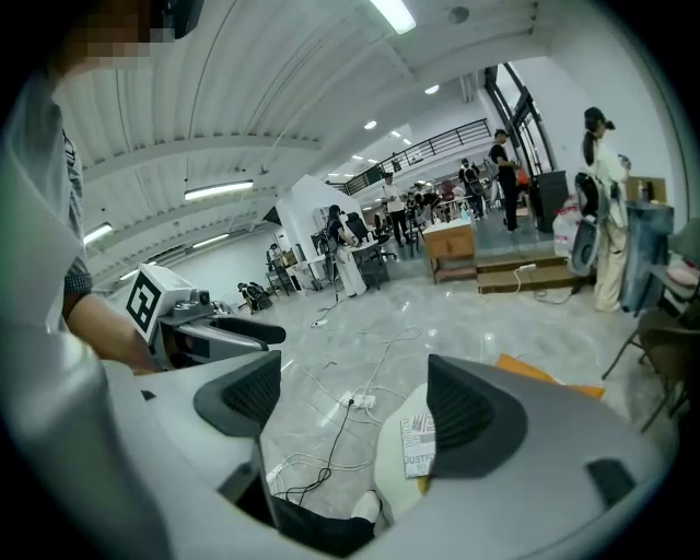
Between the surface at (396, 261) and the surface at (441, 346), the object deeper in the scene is the surface at (396, 261).
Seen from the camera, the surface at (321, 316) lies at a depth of two hundred fifty-seven centimetres.
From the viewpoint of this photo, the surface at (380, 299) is two hundred forty-two centimetres away.
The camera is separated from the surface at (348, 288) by two hundred eighty-seven centimetres.
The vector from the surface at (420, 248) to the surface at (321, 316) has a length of two hundred twenty-two centimetres.
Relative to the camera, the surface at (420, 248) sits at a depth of three hundred two centimetres.
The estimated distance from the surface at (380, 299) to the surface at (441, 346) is one hundred thirty centimetres.
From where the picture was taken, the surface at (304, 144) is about two hundred twenty-eight centimetres away.
